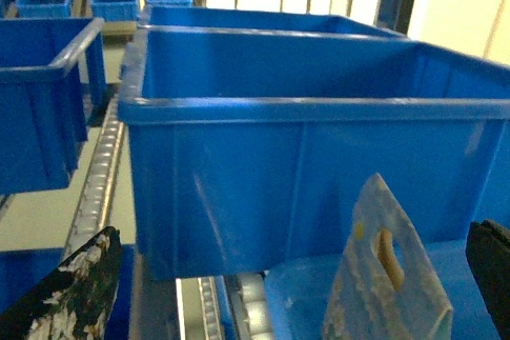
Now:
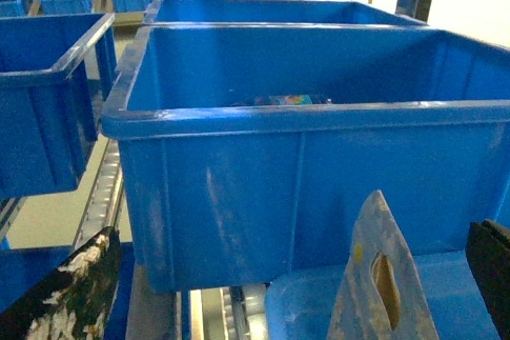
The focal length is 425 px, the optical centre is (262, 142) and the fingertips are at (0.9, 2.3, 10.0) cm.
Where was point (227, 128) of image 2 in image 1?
[236, 117]
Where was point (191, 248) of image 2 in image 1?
[195, 235]
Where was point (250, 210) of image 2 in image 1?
[253, 198]
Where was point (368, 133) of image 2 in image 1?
[363, 126]
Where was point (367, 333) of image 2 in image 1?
[369, 301]
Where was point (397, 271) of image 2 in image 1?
[398, 241]
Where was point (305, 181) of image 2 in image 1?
[305, 171]
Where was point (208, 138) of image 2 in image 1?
[218, 126]
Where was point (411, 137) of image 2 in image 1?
[401, 131]
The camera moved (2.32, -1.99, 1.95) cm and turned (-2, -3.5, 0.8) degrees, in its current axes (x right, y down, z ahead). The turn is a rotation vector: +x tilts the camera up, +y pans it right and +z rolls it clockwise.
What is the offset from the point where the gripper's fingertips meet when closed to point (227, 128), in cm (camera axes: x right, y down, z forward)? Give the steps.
Same point in image 1: (236, 117)
Lens distortion: small
Without the rotation = (236, 117) rotated by (2, 3.5, -0.8) degrees = (262, 102)
Disparity in x = 262 − 227 = 35 px
Pixels from centre = 262 − 262 = 0 px
Depth = (focal length × move right − pixels from centre × move ahead) / disparity = (425 × 2.32 − 0 × 1.95) / 35 = (986 − 0) / 35 = 986 / 35 = 28.2 cm
Right of the camera = (x − centre x) × depth / focal length = (227 − 262) × 28.2 / 425 = -2.3 cm
Down from the camera = (y − centre y) × depth / focal length = (128 − 142) × 28.2 / 425 = -0.9 cm
Offset = (right, down, depth) − fingertips = (-2.3, -0.9, 28.2) − (0.9, 2.3, 10.0) = (-3.2, -3.2, 18.2) cm
Between the fingers? no
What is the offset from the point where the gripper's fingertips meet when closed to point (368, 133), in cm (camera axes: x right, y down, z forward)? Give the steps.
Same point in image 1: (363, 126)
Lens distortion: small
Without the rotation = (363, 126) rotated by (2, 3.5, -0.8) degrees = (391, 109)
Disparity in y = 109 − 133 = -24 px
Pixels from centre = 109 − 142 = -33 px
Depth = (focal length × move down − pixels from centre × move ahead) / disparity = (425 × (-1.99) − (-33) × 1.95) / (-24) = (-845.75 − (-64.35)) / (-24) = -781.4 / (-24) = 32.6 cm
Right of the camera = (x − centre x) × depth / focal length = (368 − 262) × 32.6 / 425 = 8.1 cm
Down from the camera = (y − centre y) × depth / focal length = (133 − 142) × 32.6 / 425 = -0.7 cm
Offset = (right, down, depth) − fingertips = (8.1, -0.7, 32.6) − (0.9, 2.3, 10.0) = (7.2, -3.0, 22.6) cm
Between the fingers? no
